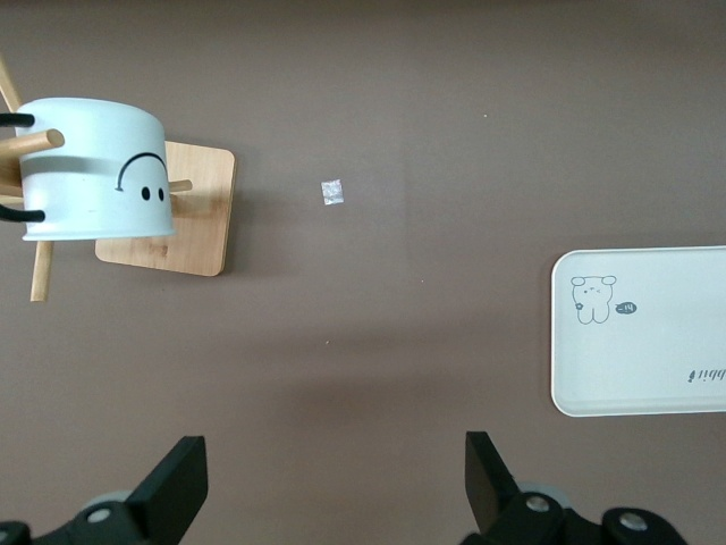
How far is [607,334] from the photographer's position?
574mm

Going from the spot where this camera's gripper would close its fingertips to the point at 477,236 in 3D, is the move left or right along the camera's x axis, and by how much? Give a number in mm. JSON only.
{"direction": "right", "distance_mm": 152}

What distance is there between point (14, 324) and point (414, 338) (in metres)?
0.519

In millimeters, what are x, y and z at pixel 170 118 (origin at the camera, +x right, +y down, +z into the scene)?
(-246, -200, 550)

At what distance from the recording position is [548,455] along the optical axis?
1.920 feet

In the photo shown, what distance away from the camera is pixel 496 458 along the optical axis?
0.424 ft

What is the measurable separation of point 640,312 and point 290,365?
0.463 metres

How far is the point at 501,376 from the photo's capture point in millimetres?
578

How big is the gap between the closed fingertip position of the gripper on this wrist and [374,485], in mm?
473

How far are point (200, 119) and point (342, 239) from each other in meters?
0.233

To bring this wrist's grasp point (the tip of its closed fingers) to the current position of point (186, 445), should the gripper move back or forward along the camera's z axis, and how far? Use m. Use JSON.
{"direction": "back", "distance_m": 0.027}

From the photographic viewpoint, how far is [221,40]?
54.5cm

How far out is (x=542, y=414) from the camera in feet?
1.908

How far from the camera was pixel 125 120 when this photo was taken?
28.0cm

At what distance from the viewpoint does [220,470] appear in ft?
1.902

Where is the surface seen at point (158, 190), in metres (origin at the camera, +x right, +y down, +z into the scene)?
(-0.144, -0.060, 0.302)

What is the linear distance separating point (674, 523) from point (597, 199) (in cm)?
45.4

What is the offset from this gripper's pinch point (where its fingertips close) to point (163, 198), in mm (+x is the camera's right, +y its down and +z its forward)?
(-132, -118, 144)

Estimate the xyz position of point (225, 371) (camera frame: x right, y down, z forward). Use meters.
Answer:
(-0.184, 0.123, 0.572)

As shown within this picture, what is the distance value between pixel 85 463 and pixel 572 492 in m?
0.651

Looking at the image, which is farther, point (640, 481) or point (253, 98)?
point (640, 481)

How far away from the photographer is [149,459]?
0.577 m

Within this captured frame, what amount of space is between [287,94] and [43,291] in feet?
1.181

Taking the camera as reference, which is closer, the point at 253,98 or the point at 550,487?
the point at 253,98
